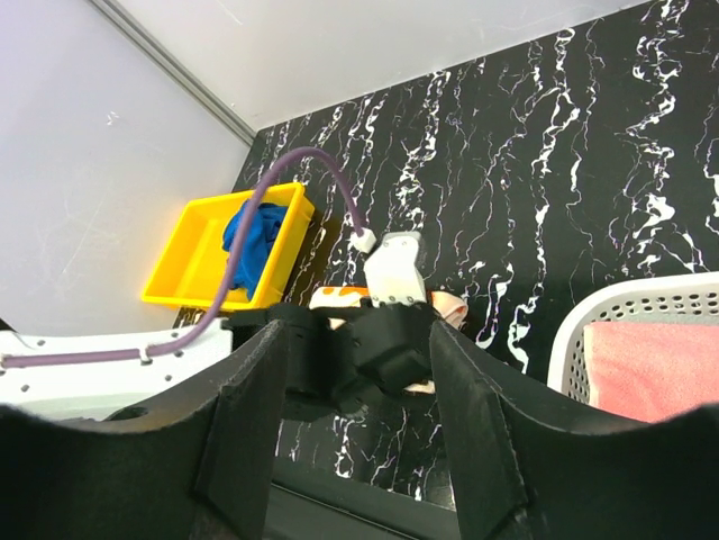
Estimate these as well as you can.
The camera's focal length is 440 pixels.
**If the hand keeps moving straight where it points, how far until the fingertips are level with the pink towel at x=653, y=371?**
6.6 centimetres

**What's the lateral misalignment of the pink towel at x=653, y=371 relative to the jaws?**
20.9 centimetres to the right

